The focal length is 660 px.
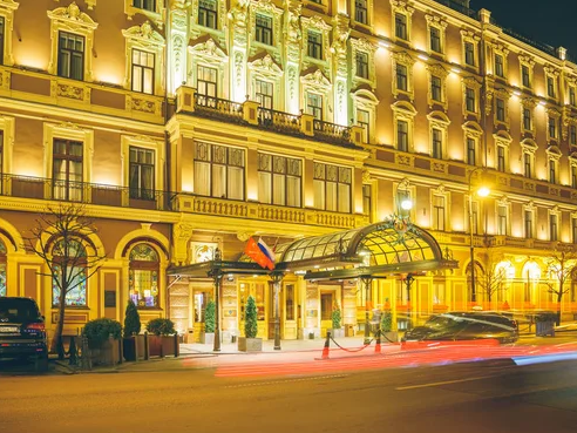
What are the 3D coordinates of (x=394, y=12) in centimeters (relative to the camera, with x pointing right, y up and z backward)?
(658, 1266, -4102)

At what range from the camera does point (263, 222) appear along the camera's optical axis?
31222 millimetres

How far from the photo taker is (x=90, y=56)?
94.0ft

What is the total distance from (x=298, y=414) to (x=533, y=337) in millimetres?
27164

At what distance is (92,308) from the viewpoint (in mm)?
27275

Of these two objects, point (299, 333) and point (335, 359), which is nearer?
point (335, 359)

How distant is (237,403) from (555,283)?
42432 millimetres

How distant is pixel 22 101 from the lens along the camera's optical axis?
2660 cm

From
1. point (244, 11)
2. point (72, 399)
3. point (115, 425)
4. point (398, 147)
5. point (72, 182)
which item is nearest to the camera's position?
point (115, 425)

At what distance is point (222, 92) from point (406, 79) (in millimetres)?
14299

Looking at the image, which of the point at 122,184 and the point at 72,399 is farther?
the point at 122,184

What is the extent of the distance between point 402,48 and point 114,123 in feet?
65.8

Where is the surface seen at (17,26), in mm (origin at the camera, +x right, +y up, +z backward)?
(-11060, 7740, -26968)

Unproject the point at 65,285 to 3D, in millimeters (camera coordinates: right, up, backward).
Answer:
(-7414, -2296, -21988)

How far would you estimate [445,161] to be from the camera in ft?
141

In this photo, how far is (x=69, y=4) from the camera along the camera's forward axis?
2835cm

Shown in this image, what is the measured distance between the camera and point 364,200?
38.2 m

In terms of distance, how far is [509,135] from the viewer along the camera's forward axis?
4752cm

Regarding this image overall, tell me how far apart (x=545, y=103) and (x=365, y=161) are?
21310mm

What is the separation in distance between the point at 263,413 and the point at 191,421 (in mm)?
1433

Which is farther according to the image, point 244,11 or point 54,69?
point 244,11

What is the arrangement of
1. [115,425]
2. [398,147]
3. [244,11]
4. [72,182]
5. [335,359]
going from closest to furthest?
[115,425]
[335,359]
[72,182]
[244,11]
[398,147]

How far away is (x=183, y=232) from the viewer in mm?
29057
